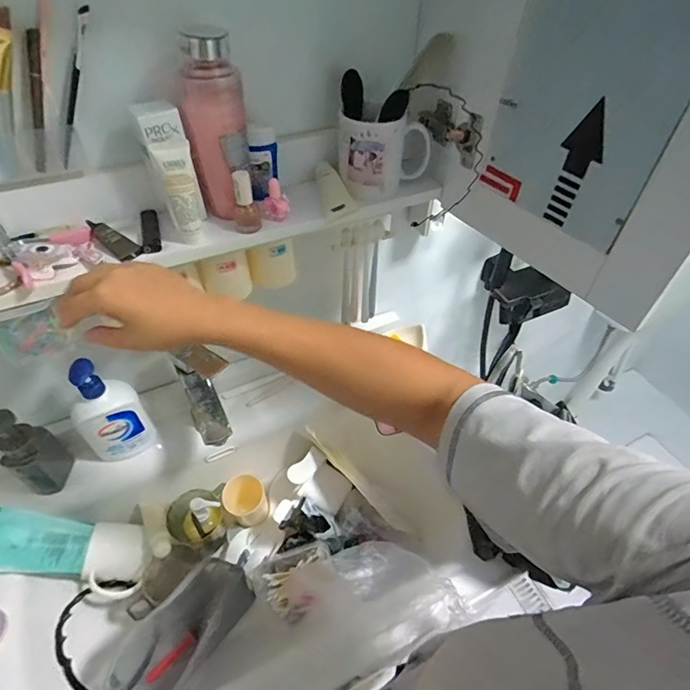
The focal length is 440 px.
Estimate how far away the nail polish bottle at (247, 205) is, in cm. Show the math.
Opposite edges: (244, 169), (248, 233)
Physical size across the view ≈ 7.1 cm
Apparent size = √((248 − 244)² + (233 − 169)²) = 64 px
Depth = focal length × physical size / apparent size = 440 × 7.1 / 64 = 48.8 cm
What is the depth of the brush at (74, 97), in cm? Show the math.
Opposite edges: (83, 5), (63, 165)
Physical size across the view ≈ 15.6 cm
Apparent size = √((83 − 63)² + (165 − 5)²) = 161 px
Depth = focal length × physical size / apparent size = 440 × 15.6 / 161 = 42.6 cm
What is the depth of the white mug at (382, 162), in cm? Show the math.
Opposite edges: (338, 157), (430, 157)
Physical size across the view ≈ 11.6 cm
Apparent size = 430 − 338 = 92 px
Depth = focal length × physical size / apparent size = 440 × 11.6 / 92 = 55.5 cm
